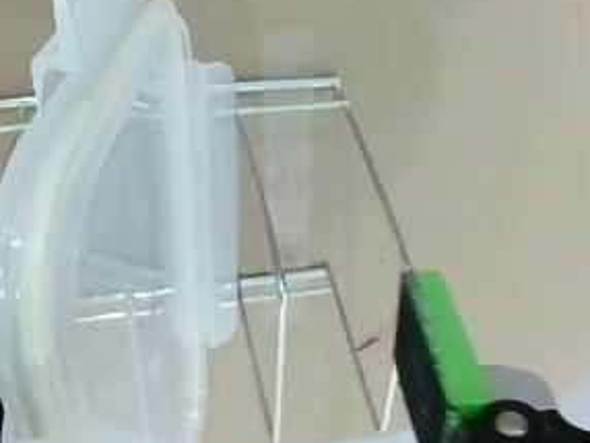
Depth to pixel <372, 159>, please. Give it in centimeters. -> 27.7 centimetres
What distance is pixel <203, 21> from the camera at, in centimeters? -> 23.9 centimetres
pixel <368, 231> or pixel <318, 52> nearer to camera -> Pixel <318, 52>
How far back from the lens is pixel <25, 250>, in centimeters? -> 10.9 centimetres
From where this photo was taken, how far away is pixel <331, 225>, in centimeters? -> 29.1 centimetres
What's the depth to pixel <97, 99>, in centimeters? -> 12.8 centimetres
